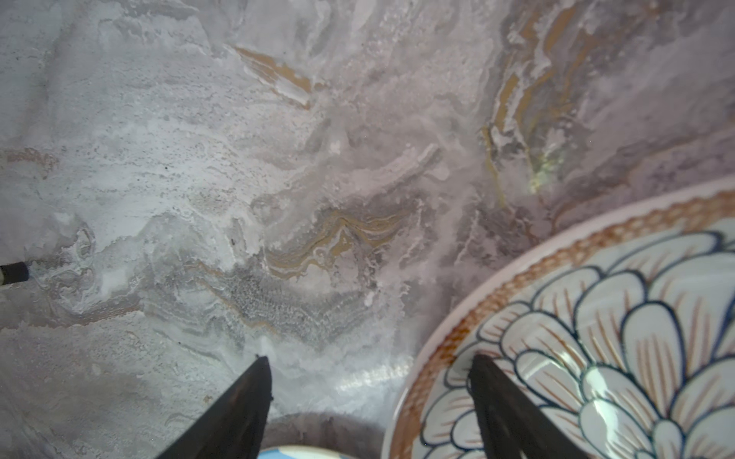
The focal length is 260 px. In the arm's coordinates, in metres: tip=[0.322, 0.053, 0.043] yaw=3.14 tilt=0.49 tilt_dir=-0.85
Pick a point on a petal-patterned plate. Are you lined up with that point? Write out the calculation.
Petal-patterned plate: pixel (603, 322)
Going straight down, the gripper lands at: (388, 329)
Error right in the picture ≈ 0.078 m
Error up in the picture ≈ 0.019 m
Picture right, in the arm's axes = (cos(yaw), sin(yaw)) = (cos(3.14), sin(3.14)) = (-1.000, 0.002)
Picture up, in the arm's axes = (-sin(yaw), cos(yaw)) = (-0.002, -1.000)
Move = error right × picture right + error up × picture up = 0.078 × (-1.000, 0.002) + 0.019 × (-0.002, -1.000) = (-0.078, -0.019) m
New position = tip + move = (0.322, 0.053) + (-0.078, -0.019) = (0.244, 0.034) m
Length of the move = √((-0.078)² + (-0.019)²) = 0.080 m
Lined up (within 0.02 m)? 0.080 ≥ 0.02, so no
